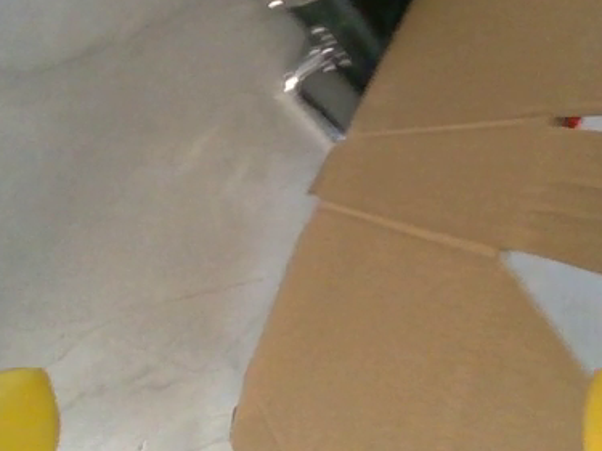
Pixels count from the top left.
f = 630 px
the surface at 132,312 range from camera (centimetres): 36.4
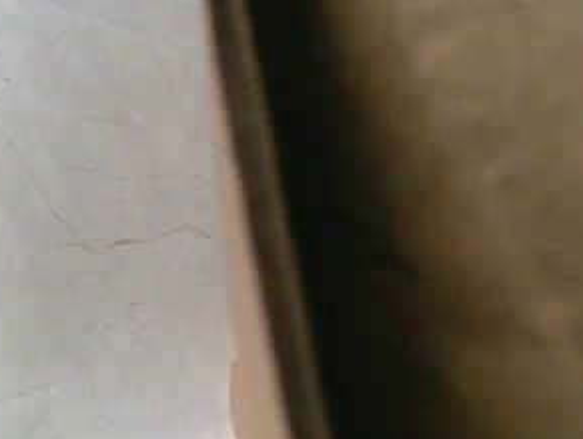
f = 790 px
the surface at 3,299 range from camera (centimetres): 26.8
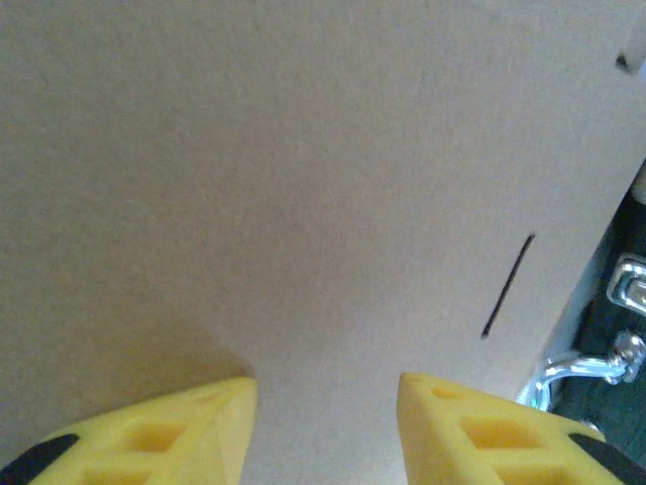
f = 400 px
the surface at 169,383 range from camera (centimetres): 7.4
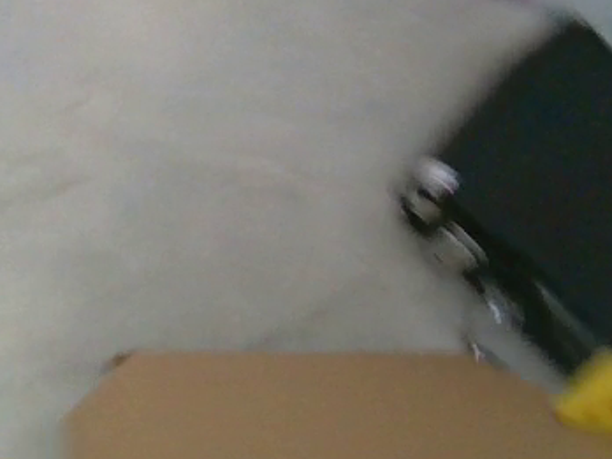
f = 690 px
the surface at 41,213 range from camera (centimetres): 40.3
